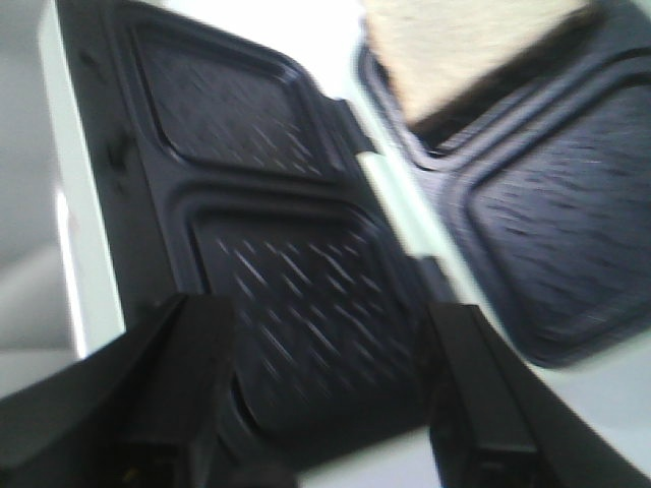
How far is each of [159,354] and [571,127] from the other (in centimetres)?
24.0

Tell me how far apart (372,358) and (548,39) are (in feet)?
0.610

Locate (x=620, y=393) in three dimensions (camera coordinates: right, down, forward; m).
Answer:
(0.158, 0.093, 0.270)

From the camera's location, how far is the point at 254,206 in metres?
0.246

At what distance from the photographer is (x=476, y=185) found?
282 mm

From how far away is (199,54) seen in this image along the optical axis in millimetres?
288

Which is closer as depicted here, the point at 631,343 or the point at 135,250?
the point at 135,250

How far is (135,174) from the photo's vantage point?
21.4 cm

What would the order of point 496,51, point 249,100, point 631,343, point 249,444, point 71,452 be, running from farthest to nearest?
1. point 249,100
2. point 496,51
3. point 631,343
4. point 249,444
5. point 71,452

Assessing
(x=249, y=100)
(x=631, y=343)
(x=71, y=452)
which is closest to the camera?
(x=71, y=452)

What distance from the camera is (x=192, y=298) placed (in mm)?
113

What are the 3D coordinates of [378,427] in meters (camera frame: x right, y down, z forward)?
(0.024, 0.093, 0.226)

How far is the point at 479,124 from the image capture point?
0.286m

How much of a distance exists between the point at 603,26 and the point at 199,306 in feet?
0.817

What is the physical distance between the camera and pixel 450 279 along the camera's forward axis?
0.275 metres

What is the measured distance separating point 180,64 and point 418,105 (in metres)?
0.135

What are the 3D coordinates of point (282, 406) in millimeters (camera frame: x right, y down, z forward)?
(-18, 75, 202)

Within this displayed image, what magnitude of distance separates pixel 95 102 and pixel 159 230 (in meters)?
0.065

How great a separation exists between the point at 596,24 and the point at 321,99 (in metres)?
0.162

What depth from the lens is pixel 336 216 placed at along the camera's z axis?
278mm

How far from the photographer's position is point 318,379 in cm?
22.0

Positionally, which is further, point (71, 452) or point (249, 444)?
point (249, 444)

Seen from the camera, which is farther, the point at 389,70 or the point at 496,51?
the point at 389,70
